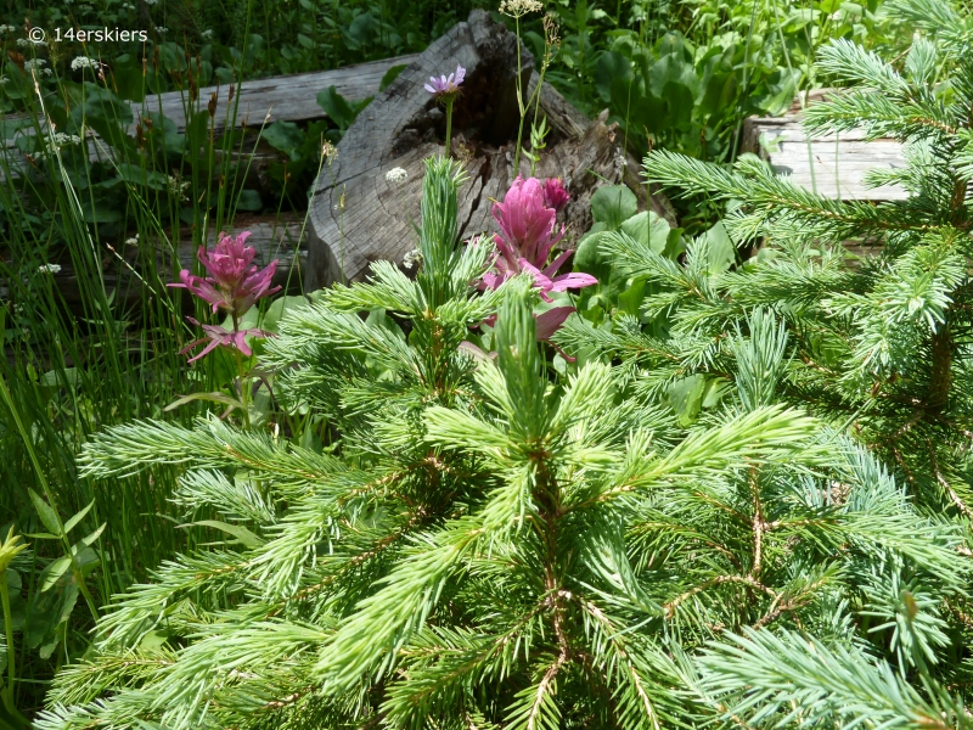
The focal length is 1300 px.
How distant is the weathered wooden log near (478, 141) from the magenta paintbrush flower near (532, 237) (mm)?

Roughly 634 mm.

Camera distance of the magenta paintbrush flower near (532, 237) (mm)?

Roughly 627 mm.

